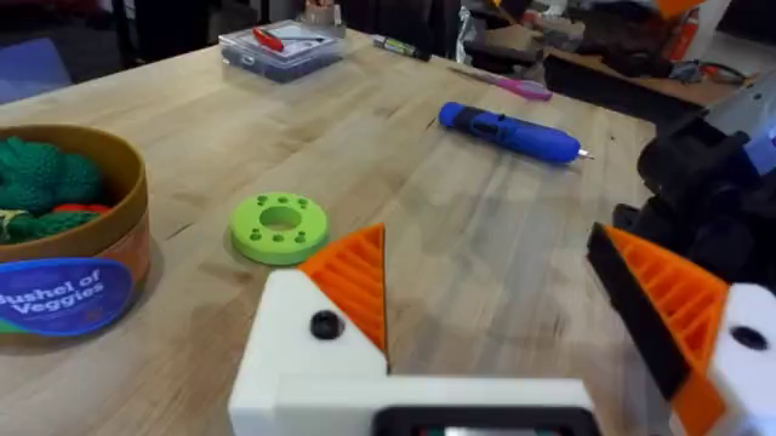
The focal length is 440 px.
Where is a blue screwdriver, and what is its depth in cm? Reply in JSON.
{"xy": [509, 131], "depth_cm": 62.7}
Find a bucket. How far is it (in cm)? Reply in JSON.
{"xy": [73, 242], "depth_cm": 24.6}
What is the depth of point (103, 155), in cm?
33.1
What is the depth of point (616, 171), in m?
0.65
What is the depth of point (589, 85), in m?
1.40
